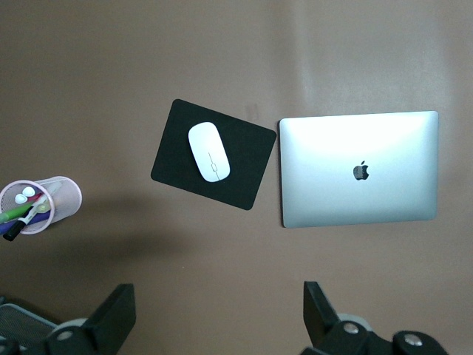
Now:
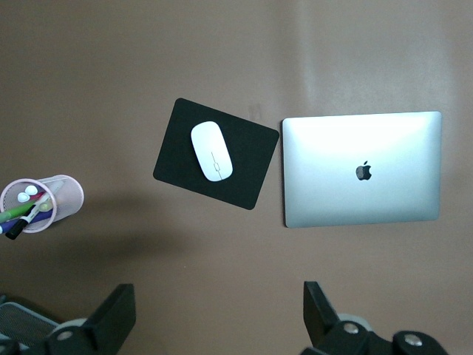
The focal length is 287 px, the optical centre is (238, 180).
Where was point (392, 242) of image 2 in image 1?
[389, 242]
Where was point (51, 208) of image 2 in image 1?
[49, 210]
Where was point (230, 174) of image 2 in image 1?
[227, 174]
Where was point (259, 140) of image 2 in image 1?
[256, 140]
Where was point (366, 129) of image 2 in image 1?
[364, 128]
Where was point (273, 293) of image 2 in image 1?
[272, 293]
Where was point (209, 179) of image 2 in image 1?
[207, 179]
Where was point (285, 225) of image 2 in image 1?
[283, 226]
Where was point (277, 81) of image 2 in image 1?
[274, 82]
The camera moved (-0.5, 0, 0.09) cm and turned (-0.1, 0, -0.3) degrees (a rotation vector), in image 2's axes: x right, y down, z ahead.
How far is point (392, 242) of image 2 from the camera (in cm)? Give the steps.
Same point in image 1: (389, 242)
Lens distortion: small
With the camera's turn undone = (389, 242) rotated by (0.1, 0, 0.3) degrees = (389, 242)
Parallax in x = 389 - 392 = -3 px, too small to triangulate
Depth ≈ 57.1 cm
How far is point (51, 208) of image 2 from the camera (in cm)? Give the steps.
Same point in image 1: (49, 210)
Lens distortion: small
With the camera's turn undone = (49, 210) rotated by (0.1, 0, 0.3) degrees = (49, 209)
Parallax in x = 49 - 51 = -2 px, too small to triangulate
Depth ≈ 47.4 cm
